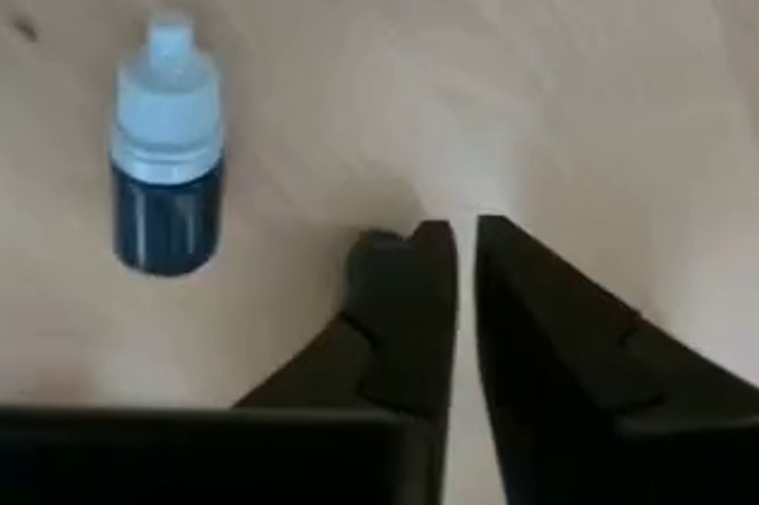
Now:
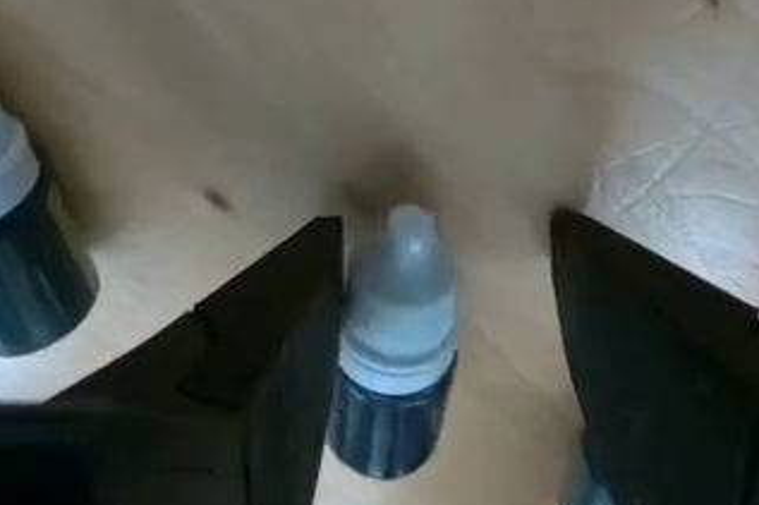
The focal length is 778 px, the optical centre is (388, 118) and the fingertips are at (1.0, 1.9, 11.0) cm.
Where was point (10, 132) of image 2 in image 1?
out of view
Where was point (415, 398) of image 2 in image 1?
[182, 190]
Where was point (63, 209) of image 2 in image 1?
out of view
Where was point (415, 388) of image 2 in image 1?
[180, 179]
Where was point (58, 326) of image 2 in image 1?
out of view
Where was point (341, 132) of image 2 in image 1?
out of view
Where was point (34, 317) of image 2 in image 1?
out of view
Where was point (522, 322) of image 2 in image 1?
[293, 152]
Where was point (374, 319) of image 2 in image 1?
[137, 108]
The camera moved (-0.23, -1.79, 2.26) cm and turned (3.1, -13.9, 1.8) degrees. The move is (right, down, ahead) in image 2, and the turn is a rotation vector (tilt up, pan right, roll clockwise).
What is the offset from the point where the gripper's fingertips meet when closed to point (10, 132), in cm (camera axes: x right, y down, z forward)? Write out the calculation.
In image 1: out of view, so can't triangulate
Estimated depth ≈ 9.4 cm
Right of the camera = (x - centre x) · depth / focal length = (10 - 388) · 9.4 / 778 = -4.6 cm
Down from the camera = (y - centre y) · depth / focal length = (132 - 118) · 9.4 / 778 = 0.2 cm
Offset = (right, down, depth) - fingertips = (-4.6, 0.2, 9.4) - (1.0, 1.9, 11.0) = (-5.6, -1.7, -1.6) cm
Would closing now pinch that exact spot? no
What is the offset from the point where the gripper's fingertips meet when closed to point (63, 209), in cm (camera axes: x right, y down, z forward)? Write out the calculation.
In image 1: out of view, so can't triangulate
Estimated depth ≈ 10.5 cm
Right of the camera = (x - centre x) · depth / focal length = (63 - 388) · 10.5 / 778 = -4.4 cm
Down from the camera = (y - centre y) · depth / focal length = (209 - 118) · 10.5 / 778 = 1.2 cm
Offset = (right, down, depth) - fingertips = (-4.4, 1.2, 10.5) - (1.0, 1.9, 11.0) = (-5.4, -0.7, -0.5) cm
Would closing now pinch that exact spot? no
